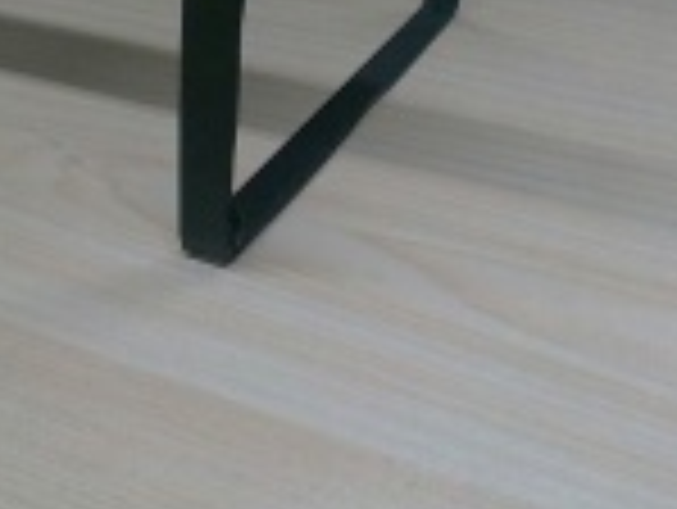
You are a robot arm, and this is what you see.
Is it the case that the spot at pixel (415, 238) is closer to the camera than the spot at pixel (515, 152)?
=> Yep.
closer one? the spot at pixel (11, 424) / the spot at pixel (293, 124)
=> spot at pixel (11, 424)
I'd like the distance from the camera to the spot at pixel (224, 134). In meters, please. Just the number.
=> 0.158
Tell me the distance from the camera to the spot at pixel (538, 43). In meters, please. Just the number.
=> 0.286
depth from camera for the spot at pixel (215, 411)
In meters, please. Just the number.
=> 0.144
